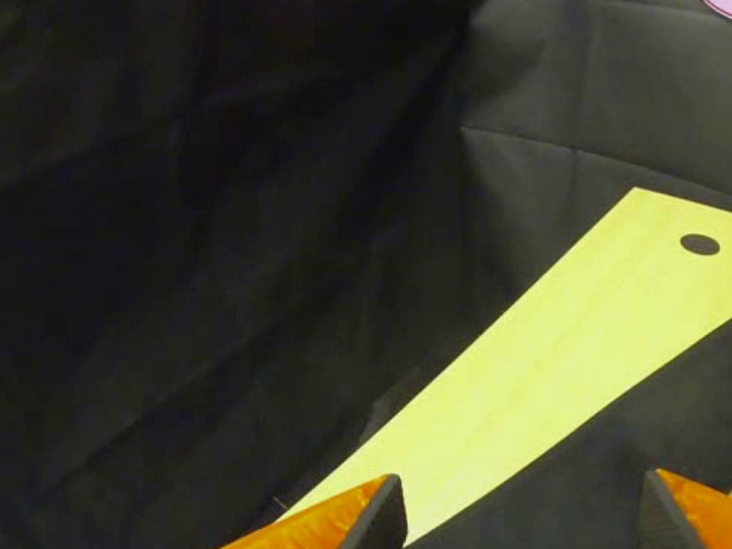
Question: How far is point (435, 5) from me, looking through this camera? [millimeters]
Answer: 716 millimeters

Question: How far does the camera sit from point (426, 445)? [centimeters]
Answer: 31.1 centimeters

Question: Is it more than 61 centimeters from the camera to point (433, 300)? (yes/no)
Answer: Yes

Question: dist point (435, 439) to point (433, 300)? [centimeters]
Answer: 73.2 centimeters

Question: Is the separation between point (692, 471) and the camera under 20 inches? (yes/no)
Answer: Yes

